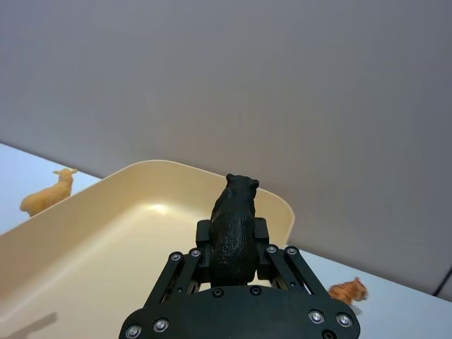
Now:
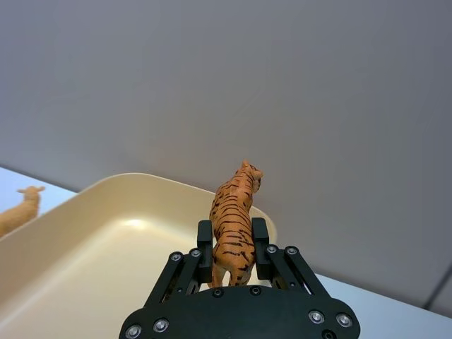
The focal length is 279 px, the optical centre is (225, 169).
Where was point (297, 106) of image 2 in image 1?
[316, 96]
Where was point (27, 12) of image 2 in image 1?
[68, 8]
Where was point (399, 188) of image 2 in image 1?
[411, 176]
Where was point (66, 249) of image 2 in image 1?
[94, 227]
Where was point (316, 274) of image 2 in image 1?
[329, 261]
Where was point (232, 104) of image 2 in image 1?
[254, 94]
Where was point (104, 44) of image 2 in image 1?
[137, 37]
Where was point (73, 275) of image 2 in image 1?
[100, 250]
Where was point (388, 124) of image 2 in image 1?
[402, 114]
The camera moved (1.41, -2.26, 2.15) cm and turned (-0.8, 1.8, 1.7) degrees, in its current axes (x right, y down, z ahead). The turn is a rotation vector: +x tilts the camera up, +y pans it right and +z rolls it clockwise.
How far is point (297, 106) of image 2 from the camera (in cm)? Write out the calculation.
Same point in image 1: (316, 96)
Lens distortion: small
With the camera's turn undone = (316, 96) rotated by (0.8, -1.8, -1.7) degrees = (304, 90)
Disparity in y = 90 - 106 = -16 px
Pixels from centre = 90 - 169 = -79 px
Depth = (focal length × move down - pixels from centre × move ahead) / disparity = (279 × (-2.26) - (-79) × 2.15) / (-16) = (-630.54 - (-169.85)) / (-16) = -460.69 / (-16) = 28.8 cm
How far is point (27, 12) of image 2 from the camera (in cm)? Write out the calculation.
Same point in image 1: (68, 8)
Lens distortion: small
With the camera's turn undone = (68, 8) rotated by (0.8, -1.8, -1.7) degrees = (50, 5)
Disparity in x = 50 - 27 = 23 px
Pixels from centre = 50 - 225 = -175 px
Depth = (focal length × move right - pixels from centre × move ahead) / disparity = (279 × 1.41 - (-175) × 2.15) / 23 = (393.39 - (-376.25)) / 23 = 769.64 / 23 = 33.5 cm
